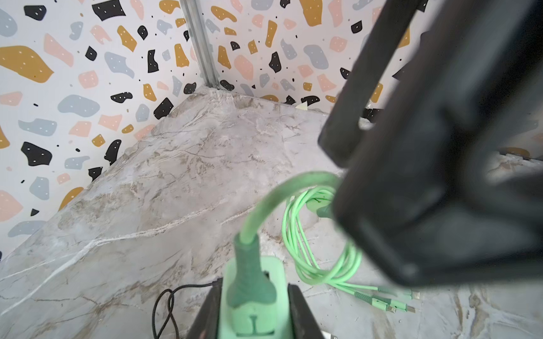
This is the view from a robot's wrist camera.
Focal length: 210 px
Comparing pixel (x=437, y=328) with pixel (x=190, y=144), the nearer to the camera is pixel (x=437, y=328).
The real-world distance between pixel (x=222, y=288) and pixel (x=74, y=252) is approximately 35.6cm.
The distance from the camera to pixel (x=222, y=288) is 8.6cm.
The estimated depth of pixel (x=125, y=30) from the camera is 39.7cm.
The 3D distance between pixel (x=151, y=296) and pixel (x=8, y=233) comes to 28.5cm.
Pixel (x=74, y=252) sits 29.9cm from the camera.
Pixel (x=151, y=296) is at a depth of 25.8cm.
